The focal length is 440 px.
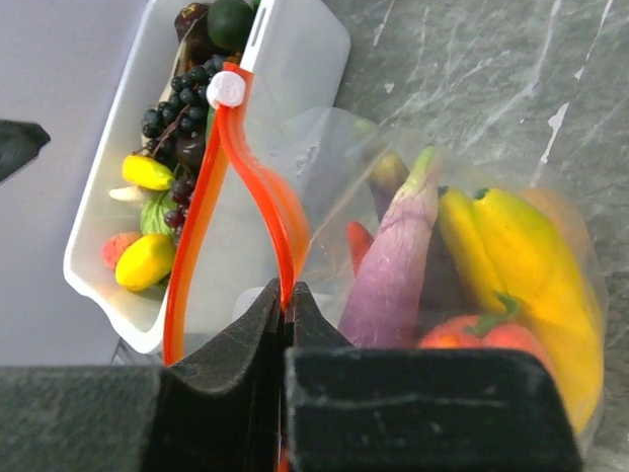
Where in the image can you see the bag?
[343, 147]

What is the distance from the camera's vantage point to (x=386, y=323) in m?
0.227

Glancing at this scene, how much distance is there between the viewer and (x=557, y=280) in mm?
216

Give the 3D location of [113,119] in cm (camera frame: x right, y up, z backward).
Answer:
(-27.8, 16.2, -59.9)

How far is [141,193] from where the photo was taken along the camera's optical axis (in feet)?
1.958

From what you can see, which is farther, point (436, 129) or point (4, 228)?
point (4, 228)

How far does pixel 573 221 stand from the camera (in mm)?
314

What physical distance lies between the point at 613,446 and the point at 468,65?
0.322 meters

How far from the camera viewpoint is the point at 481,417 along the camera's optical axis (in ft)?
0.105

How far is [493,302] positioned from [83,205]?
1.827ft

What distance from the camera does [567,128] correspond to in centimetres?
33.8

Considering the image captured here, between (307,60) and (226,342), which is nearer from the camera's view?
(226,342)

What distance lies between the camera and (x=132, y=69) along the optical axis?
0.602 meters

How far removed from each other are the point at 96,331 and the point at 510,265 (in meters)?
0.681

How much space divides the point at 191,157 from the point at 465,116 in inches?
11.56

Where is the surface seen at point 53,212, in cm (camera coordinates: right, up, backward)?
(-37.2, 3.4, -61.2)

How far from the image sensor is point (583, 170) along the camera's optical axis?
0.324 meters

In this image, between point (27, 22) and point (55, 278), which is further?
point (55, 278)
